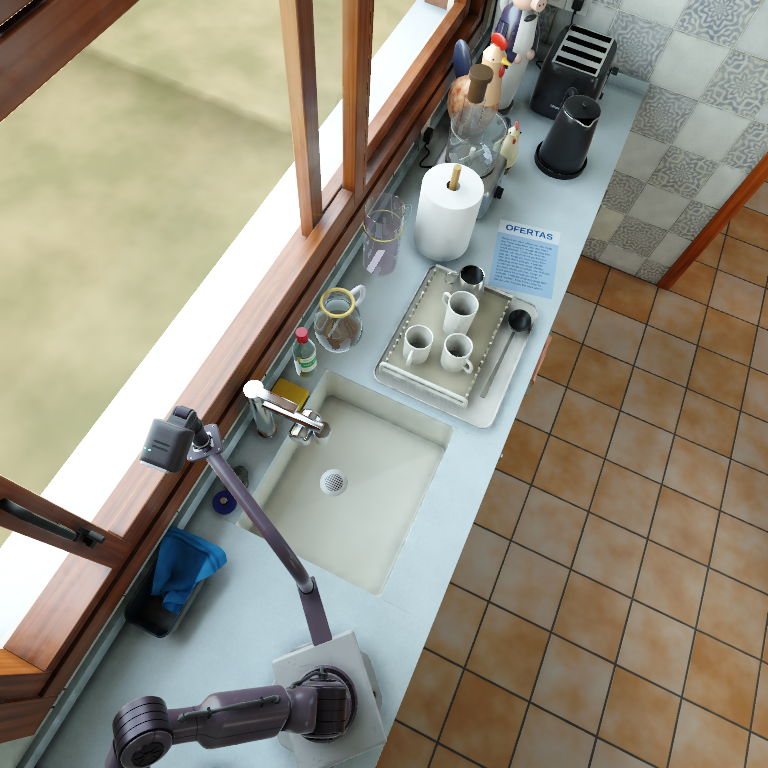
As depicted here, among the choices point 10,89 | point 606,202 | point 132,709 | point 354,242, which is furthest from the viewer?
point 606,202

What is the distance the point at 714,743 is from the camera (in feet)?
6.818

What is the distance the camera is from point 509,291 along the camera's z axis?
1758 mm

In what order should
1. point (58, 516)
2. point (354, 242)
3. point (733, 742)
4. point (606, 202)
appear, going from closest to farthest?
point (58, 516)
point (354, 242)
point (733, 742)
point (606, 202)

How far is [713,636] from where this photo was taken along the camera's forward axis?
7.338 ft

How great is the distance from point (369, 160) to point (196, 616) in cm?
128.9

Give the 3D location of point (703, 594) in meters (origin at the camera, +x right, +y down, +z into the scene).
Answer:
(1.284, 0.846, 2.303)

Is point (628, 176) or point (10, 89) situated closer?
point (10, 89)

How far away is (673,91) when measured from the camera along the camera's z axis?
2.149 metres

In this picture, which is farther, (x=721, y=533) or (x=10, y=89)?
(x=721, y=533)

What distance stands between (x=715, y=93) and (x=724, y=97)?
0.116 ft

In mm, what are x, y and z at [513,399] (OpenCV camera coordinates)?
(362, 43, 1601)

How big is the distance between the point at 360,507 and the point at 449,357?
48.8 centimetres

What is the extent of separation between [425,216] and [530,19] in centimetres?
74.8

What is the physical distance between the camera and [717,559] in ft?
7.762

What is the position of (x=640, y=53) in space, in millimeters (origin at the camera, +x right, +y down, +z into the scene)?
(935, -1204, 2088)

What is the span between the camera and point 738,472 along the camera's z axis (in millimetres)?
2537

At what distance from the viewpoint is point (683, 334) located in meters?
2.833

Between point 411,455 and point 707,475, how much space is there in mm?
1594

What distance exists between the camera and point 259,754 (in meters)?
1.207

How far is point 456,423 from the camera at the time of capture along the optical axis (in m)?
1.559

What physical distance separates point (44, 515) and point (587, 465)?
7.134ft

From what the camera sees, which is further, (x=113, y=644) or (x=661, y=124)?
(x=661, y=124)
